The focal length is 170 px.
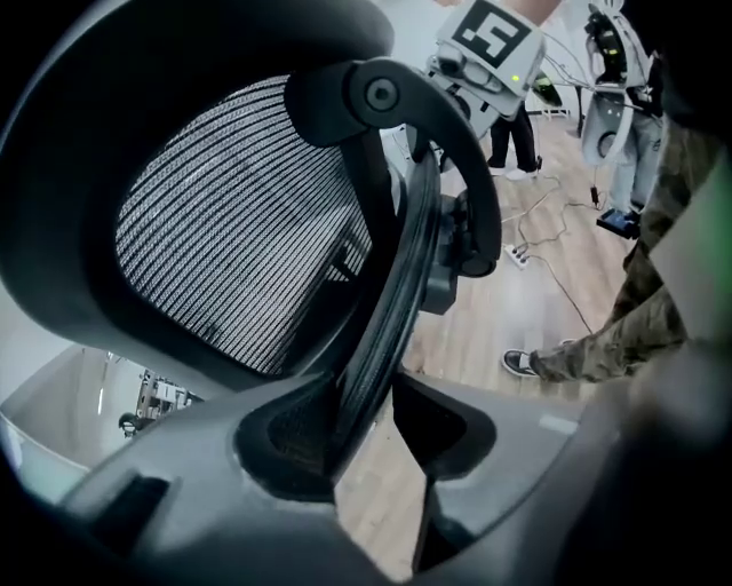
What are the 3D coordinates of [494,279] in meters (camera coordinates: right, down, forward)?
(0.753, -0.067, 0.880)

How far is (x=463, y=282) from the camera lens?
3.248ft

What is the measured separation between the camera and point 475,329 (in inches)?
32.28

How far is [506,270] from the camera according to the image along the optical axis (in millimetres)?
863

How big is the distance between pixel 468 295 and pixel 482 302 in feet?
0.30

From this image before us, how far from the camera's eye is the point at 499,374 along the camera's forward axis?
0.64 m

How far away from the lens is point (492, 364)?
0.69m

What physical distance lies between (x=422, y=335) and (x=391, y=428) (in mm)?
546

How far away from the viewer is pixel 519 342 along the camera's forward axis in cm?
65.6

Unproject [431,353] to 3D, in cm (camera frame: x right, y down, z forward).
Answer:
(35.8, 34.0, 88.5)

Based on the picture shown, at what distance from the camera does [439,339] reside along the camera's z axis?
2.948 ft

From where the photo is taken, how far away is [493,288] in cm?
86.2

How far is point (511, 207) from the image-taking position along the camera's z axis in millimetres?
1011

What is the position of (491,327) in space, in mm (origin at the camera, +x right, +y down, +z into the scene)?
(647, 191, 774)
